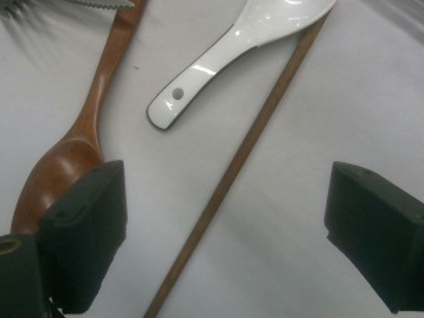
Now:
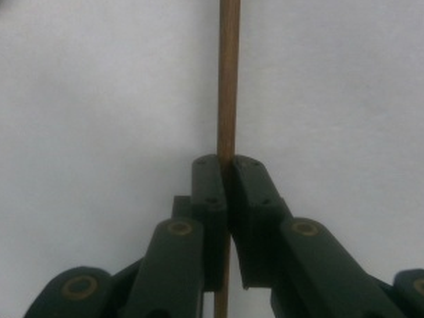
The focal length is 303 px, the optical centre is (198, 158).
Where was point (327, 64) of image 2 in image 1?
[389, 168]
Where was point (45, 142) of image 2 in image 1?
[183, 222]
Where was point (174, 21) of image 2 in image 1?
[278, 140]
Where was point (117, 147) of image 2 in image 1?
[237, 227]
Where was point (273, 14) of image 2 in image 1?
[345, 135]
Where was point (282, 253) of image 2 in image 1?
on the gripper
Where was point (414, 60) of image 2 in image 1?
out of view
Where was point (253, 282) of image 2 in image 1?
on the gripper
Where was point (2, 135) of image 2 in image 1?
[152, 216]
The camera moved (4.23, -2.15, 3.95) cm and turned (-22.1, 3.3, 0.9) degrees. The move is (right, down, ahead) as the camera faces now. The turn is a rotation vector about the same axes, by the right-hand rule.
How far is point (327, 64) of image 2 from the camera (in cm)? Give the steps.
In image 1: (389, 168)
Lens distortion: small
With the camera's turn undone = (389, 168) rotated by (22.1, -3.3, -0.9) degrees = (376, 45)
Disparity in x = 376 - 327 = 49 px
Pixels from centre = 376 - 198 = 178 px
Depth = (focal length · move right - pixels from centre · move ahead) / disparity = (303 · 4.23 - 178 · 3.95) / 49 = (1281.69 - 703.1) / 49 = 578.59 / 49 = 11.8 cm
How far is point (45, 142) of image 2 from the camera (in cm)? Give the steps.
In image 1: (183, 222)
Lens distortion: small
With the camera's turn undone = (183, 222) rotated by (22.1, -3.3, -0.9) degrees = (165, 104)
Disparity in x = 165 - 45 = 120 px
Pixels from centre = 165 - 198 = -33 px
Depth = (focal length · move right - pixels from centre · move ahead) / disparity = (303 · 4.23 - (-33) · 3.95) / 120 = (1281.69 - (-130.35)) / 120 = 1412.04 / 120 = 11.8 cm
